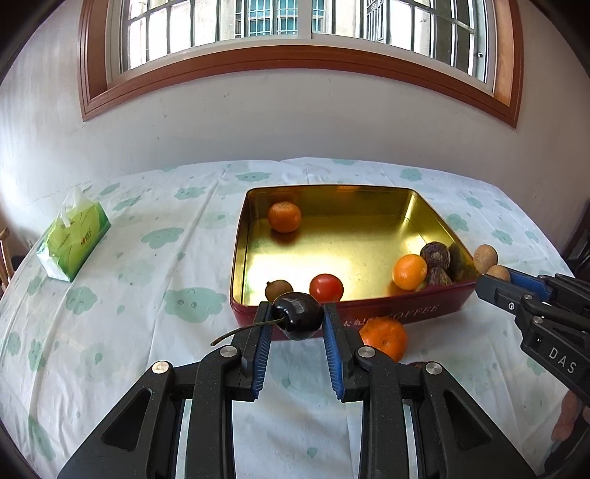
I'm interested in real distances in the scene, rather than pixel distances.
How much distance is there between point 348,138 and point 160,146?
556 mm

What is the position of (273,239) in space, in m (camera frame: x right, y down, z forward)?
(-0.029, -0.013, 0.277)

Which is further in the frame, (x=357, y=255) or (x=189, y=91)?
(x=189, y=91)

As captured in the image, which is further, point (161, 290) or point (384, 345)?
point (161, 290)

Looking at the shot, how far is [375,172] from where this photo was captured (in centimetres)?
44.5

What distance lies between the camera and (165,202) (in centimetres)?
35.1

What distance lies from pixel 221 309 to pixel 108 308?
0.475ft

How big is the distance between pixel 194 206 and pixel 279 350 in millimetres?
270

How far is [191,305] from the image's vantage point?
202mm

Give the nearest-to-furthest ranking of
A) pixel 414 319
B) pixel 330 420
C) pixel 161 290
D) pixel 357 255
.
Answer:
pixel 330 420 < pixel 414 319 < pixel 161 290 < pixel 357 255

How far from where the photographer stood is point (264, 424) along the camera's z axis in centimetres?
12.6

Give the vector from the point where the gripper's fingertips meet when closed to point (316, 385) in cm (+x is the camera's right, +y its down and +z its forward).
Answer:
(1.6, 7.0, 2.1)

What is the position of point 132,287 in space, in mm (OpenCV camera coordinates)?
(-192, 44, 213)

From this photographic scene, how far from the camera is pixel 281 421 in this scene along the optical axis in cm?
12.9

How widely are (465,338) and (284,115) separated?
596 millimetres

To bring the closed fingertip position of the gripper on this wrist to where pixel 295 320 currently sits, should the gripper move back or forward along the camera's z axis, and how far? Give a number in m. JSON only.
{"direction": "back", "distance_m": 0.024}

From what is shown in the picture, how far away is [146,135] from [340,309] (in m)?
0.726

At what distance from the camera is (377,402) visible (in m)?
0.050

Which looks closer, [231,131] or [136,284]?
[136,284]

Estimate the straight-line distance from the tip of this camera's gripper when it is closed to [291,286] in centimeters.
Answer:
7.7

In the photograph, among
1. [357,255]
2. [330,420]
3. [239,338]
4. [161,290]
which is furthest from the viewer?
[357,255]

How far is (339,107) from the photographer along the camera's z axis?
19.71 inches

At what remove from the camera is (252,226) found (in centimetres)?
29.4

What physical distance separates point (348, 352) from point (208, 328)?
15.3 cm

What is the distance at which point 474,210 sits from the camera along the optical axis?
14.11 inches

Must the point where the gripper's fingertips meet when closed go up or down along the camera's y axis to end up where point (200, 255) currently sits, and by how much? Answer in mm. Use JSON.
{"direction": "up", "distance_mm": 28}

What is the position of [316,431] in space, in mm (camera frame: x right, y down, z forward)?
(14, 130, 123)
